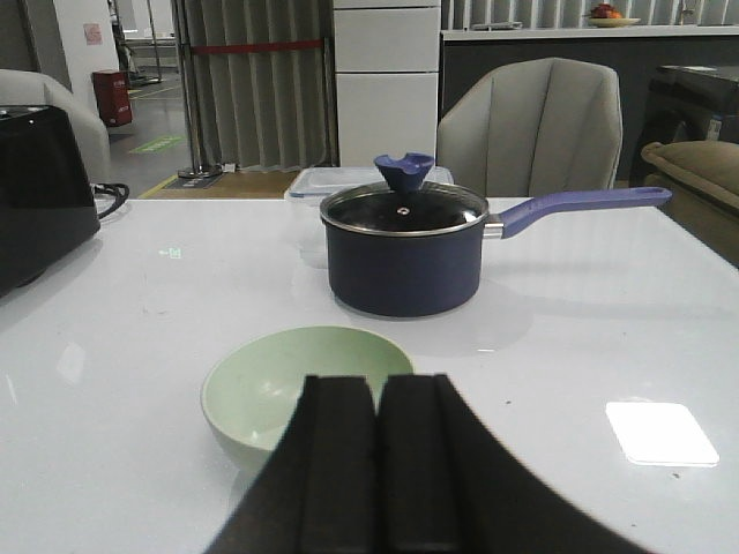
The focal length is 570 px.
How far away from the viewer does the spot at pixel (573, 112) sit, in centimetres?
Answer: Approx. 141.7 cm
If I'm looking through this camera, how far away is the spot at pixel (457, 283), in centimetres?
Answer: Approx. 55.2 cm
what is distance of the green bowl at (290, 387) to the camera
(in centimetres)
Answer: Approx. 44.5 cm
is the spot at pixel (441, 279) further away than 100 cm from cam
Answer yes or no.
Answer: No
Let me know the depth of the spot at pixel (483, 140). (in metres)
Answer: Approx. 1.580 m
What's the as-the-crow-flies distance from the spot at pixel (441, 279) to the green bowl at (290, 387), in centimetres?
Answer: Approx. 18.0 cm
